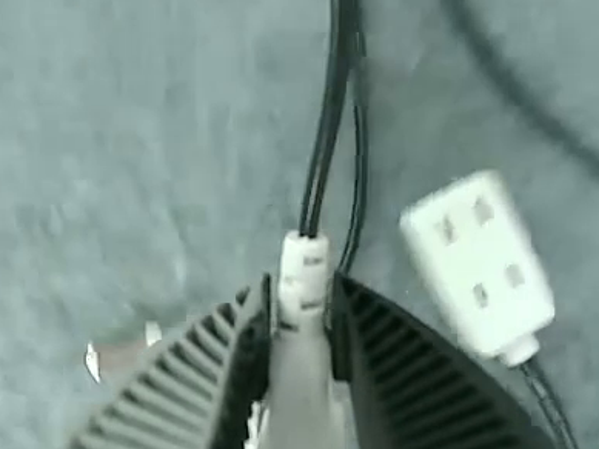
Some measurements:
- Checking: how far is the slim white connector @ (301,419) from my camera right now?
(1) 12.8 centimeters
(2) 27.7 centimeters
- 1
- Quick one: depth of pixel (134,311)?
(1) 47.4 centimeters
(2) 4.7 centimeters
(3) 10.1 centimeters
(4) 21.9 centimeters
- 4
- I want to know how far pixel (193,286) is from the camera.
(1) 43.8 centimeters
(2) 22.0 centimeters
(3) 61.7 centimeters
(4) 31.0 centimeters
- 2
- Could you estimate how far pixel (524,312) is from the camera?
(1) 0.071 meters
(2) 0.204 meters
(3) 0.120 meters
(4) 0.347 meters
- 2
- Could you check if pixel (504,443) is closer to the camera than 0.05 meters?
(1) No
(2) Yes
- 1
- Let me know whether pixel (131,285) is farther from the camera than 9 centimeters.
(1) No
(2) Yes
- 2
